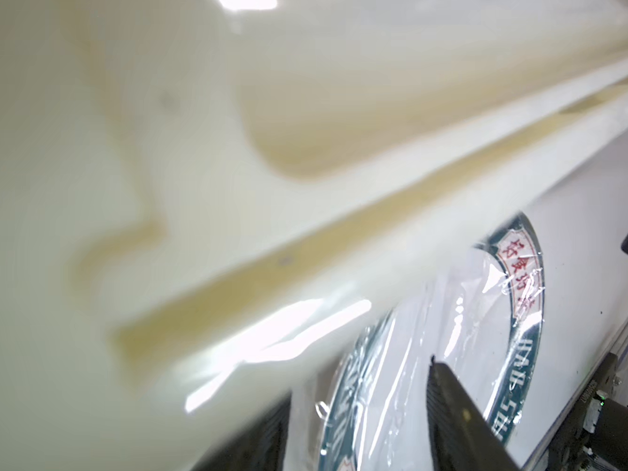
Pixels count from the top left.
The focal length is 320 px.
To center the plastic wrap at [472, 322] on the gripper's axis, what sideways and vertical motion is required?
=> right 6.9 centimeters / down 6.2 centimeters
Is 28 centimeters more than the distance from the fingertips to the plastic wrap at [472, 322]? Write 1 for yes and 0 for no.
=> 1
